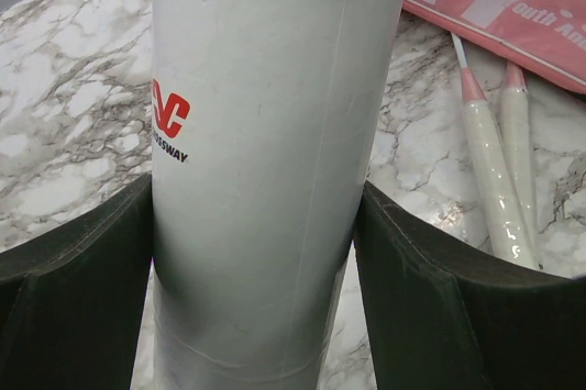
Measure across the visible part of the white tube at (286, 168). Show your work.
Physical span ≈ 5.6 cm
Edges: (154, 168), (365, 168)
Span in pixels = 365 − 154 = 211 px
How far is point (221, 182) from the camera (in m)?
0.100
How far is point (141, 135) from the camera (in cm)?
48.0
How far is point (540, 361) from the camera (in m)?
0.050
